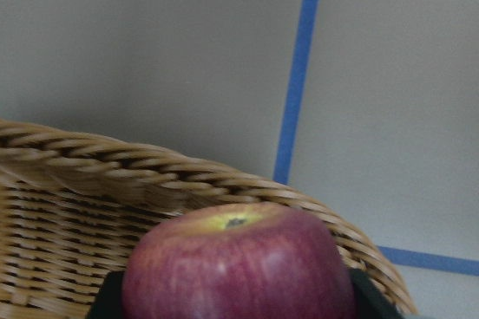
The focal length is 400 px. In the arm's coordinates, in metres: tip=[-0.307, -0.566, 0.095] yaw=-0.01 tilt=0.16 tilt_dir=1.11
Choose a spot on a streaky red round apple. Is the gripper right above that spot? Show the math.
Streaky red round apple: at (238, 276)
Spot straight below the gripper: (232, 283)
Offset right in the image ≈ -0.002 m
Offset up in the image ≈ 0.012 m
Image right, in the arm's axes = (cos(yaw), sin(yaw)) = (cos(-0.01), sin(-0.01)) = (1.000, -0.010)
Image up, in the arm's axes = (-sin(yaw), cos(yaw)) = (0.010, 1.000)
Move = offset right × image right + offset up × image up = -0.002 × (1.000, -0.010) + 0.012 × (0.010, 1.000) = (-0.002, 0.012) m
Goal = tip + move = (-0.307, -0.566) + (-0.002, 0.012) = (-0.309, -0.554) m
Distance to move = √((-0.002)² + 0.012²) = 0.012 m
Lined up (within 0.02 m)? 0.012 < 0.02, so yes
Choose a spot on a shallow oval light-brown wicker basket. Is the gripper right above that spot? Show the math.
Shallow oval light-brown wicker basket: at (19, 192)
Spot straight below the gripper: (232, 283)
Offset right in the image ≈ -0.107 m
Offset up in the image ≈ 0.033 m
Image right, in the arm's axes = (cos(yaw), sin(yaw)) = (cos(-0.01), sin(-0.01)) = (1.000, -0.010)
Image up, in the arm's axes = (-sin(yaw), cos(yaw)) = (0.010, 1.000)
Move = offset right × image right + offset up × image up = -0.107 × (1.000, -0.010) + 0.033 × (0.010, 1.000) = (-0.107, 0.034) m
Goal = tip + move = (-0.307, -0.566) + (-0.107, 0.034) = (-0.414, -0.532) m
Distance to move = √((-0.107)² + 0.034²) = 0.112 m
Lined up (within 0.02 m)? 0.112 ≥ 0.02, so no
